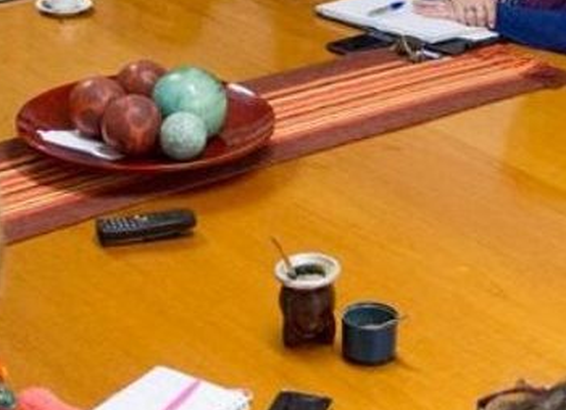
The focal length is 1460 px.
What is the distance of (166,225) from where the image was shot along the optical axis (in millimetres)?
2091

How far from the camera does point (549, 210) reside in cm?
220

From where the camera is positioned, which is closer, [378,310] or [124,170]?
[378,310]

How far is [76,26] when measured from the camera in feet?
9.71

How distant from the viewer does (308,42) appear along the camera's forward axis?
290cm

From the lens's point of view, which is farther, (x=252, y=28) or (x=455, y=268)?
(x=252, y=28)

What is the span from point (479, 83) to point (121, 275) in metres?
0.95

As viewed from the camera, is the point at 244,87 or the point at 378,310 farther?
the point at 244,87

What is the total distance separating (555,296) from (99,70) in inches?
43.7

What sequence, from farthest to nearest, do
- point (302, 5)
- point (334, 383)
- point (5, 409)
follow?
point (302, 5) > point (334, 383) > point (5, 409)

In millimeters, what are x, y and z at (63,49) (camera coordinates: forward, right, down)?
(2829, -427, -303)

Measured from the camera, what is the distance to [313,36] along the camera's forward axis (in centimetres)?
294

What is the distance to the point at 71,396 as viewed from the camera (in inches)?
67.9

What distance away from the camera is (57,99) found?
2.44 m

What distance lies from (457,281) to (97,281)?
49 centimetres

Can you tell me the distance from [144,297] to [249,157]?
0.47 meters

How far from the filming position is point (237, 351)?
5.98ft

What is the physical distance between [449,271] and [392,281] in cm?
9

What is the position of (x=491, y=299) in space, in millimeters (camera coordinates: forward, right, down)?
(1946, 278, 126)

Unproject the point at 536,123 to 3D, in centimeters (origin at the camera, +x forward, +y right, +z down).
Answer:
(251, 44, -14)

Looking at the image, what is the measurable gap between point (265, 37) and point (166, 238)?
91 centimetres

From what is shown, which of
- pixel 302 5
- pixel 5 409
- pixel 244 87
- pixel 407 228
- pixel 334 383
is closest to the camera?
pixel 5 409

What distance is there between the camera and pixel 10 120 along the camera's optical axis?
2501mm
